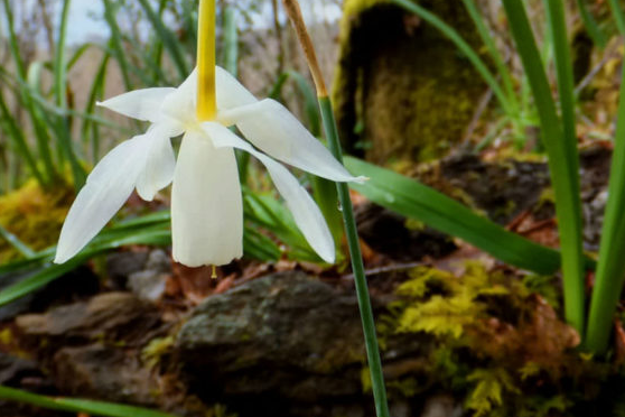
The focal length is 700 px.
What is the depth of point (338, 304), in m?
0.173
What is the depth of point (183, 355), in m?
0.172
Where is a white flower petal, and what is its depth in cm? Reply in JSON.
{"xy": [287, 191], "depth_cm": 8.6}
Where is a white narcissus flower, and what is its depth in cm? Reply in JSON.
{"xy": [203, 170], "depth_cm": 8.6}
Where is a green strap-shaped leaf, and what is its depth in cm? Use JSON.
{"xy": [449, 218], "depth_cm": 15.3}
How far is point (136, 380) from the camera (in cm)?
17.6
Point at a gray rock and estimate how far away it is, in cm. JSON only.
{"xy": [276, 341], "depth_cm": 17.0}
